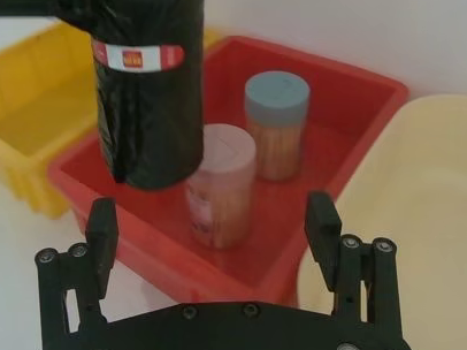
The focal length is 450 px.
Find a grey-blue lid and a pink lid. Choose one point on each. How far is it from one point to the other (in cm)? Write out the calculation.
Grey-blue lid: pixel (278, 122), depth ≈ 34.6 cm
Pink lid: pixel (227, 147), depth ≈ 30.3 cm
Offset across the image ≈ 4.6 cm
Depth offset = 34.6 − 30.3 = 4.3 cm
Distance = √(offset across the image² + depth offset²) = √(4.6² + 4.3²) = 6.3 cm
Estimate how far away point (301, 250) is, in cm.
24.9
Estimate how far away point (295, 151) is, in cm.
37.1
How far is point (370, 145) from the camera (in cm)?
32.7
